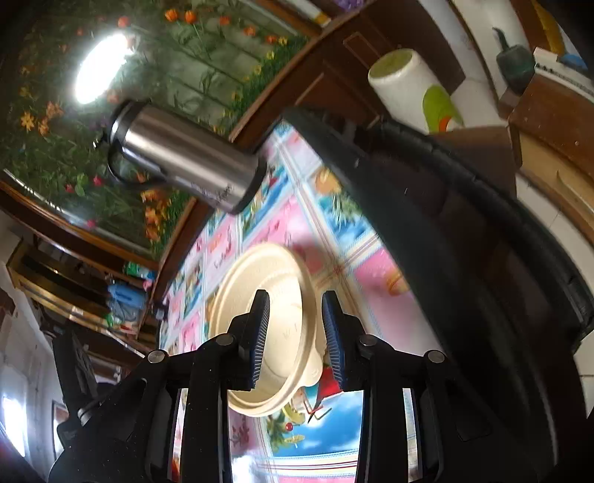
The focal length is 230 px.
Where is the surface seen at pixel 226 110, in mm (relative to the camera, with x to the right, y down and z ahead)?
(-351, -685, 1008)

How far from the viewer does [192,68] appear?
2.709 feet

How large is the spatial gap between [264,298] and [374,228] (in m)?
0.103

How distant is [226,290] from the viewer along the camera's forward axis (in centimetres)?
22.7

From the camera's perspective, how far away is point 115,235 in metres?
1.287

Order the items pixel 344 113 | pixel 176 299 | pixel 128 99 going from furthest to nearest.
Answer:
pixel 344 113 → pixel 176 299 → pixel 128 99

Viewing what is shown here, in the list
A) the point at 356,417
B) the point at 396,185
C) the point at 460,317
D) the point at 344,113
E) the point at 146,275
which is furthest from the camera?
the point at 146,275

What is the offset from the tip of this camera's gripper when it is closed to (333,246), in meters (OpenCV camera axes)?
(0.034, -0.033, 0.072)

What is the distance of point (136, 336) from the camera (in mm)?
1762

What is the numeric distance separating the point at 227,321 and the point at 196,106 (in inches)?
46.22

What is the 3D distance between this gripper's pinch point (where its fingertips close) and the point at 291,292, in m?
0.071

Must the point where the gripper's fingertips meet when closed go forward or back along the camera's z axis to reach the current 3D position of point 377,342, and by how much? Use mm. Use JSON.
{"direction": "back", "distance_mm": 53}

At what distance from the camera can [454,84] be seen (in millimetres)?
836

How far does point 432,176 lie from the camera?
159mm

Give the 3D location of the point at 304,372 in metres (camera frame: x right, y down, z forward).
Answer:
(0.006, 0.076, 0.120)

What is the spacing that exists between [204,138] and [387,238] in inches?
12.91

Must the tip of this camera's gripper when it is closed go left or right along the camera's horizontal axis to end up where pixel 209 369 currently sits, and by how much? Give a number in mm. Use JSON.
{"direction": "left", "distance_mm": 29}

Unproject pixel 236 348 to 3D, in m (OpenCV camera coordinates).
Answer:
(-0.022, 0.040, 0.078)

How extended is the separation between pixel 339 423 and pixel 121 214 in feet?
5.377

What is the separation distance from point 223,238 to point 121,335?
2386 mm

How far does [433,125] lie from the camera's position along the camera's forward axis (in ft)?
2.410

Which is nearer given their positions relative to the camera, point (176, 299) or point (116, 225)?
point (176, 299)

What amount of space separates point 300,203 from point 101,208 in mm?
1568

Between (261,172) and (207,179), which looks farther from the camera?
(261,172)

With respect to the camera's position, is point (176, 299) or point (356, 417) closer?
point (356, 417)

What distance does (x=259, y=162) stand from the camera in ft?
1.310

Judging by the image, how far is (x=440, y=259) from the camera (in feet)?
0.388
